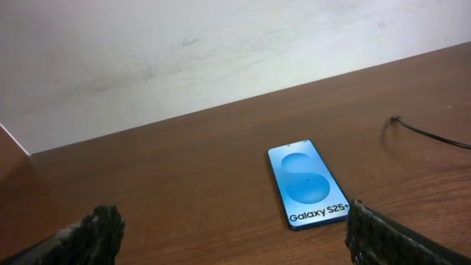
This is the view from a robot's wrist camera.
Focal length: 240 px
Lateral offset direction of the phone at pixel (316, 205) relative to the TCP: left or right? I'd say right.
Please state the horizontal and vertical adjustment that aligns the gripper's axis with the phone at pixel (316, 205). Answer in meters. Shift 0.097m right and 0.131m down.
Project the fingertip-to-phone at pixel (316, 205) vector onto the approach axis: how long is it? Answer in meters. Looks like 0.146m.
